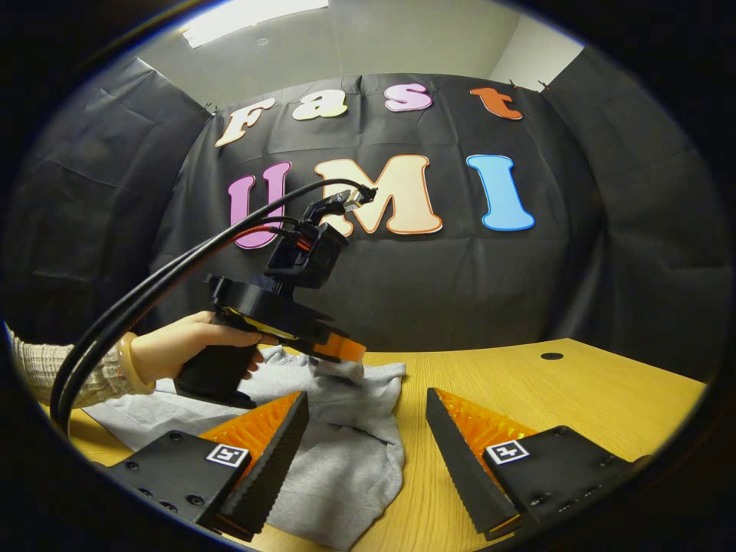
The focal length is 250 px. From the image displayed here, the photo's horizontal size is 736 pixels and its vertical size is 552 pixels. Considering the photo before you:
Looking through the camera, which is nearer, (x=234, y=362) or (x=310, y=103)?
(x=234, y=362)

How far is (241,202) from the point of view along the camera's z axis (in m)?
0.745

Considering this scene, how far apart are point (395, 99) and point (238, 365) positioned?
3.453 feet

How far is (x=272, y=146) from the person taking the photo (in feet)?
2.465

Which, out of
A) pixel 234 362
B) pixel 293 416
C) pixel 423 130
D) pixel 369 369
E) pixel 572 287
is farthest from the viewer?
pixel 423 130

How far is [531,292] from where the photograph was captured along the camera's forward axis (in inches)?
22.73

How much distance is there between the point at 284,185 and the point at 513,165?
29.05 inches

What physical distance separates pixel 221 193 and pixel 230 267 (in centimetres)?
33.9

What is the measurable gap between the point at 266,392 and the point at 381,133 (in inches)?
33.85

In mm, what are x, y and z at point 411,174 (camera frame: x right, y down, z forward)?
(125, -337, 657)

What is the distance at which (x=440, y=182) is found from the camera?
64.3 centimetres

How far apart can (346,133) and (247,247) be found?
552mm

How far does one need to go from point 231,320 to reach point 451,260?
0.544m

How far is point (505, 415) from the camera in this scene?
0.241 meters

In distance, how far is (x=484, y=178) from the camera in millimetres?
619

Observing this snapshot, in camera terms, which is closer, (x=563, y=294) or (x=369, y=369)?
(x=369, y=369)

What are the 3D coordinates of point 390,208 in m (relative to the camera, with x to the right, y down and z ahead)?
(0.062, -0.210, 0.655)

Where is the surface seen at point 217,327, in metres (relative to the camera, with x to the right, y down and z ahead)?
(-0.142, 0.054, 0.196)

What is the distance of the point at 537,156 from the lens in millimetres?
593

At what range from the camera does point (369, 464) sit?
15.5cm

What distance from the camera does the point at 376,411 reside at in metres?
0.274

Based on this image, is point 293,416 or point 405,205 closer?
point 293,416

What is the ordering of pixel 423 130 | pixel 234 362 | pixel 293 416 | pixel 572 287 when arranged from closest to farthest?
pixel 293 416 < pixel 234 362 < pixel 572 287 < pixel 423 130
